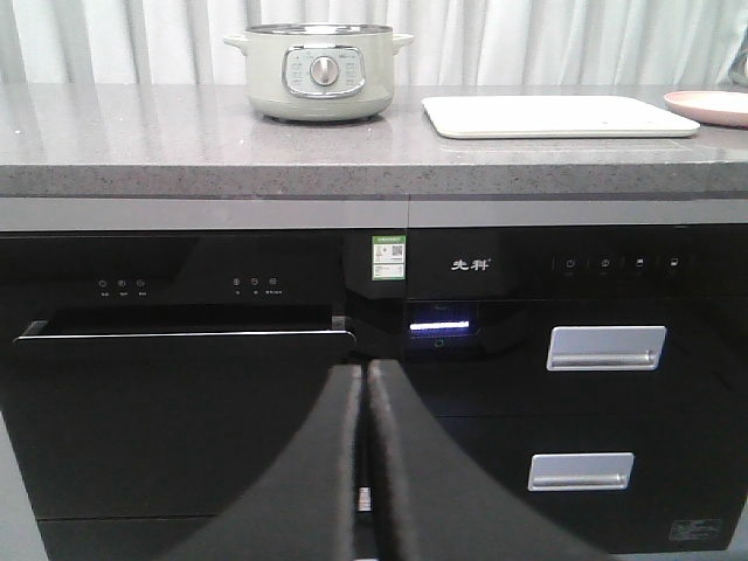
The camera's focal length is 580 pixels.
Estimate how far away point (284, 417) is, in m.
0.86
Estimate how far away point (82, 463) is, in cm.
88.7
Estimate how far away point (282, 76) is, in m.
0.85
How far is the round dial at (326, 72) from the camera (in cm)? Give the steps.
Real span ≈ 4.1 cm
Opposite edges: (314, 60), (335, 81)
Apparent span = sqrt((335 - 314)^2 + (81 - 60)^2) = 30 px
Distance = focal length * real span / apparent span = 580 * 4.1 / 30 = 79.3 cm
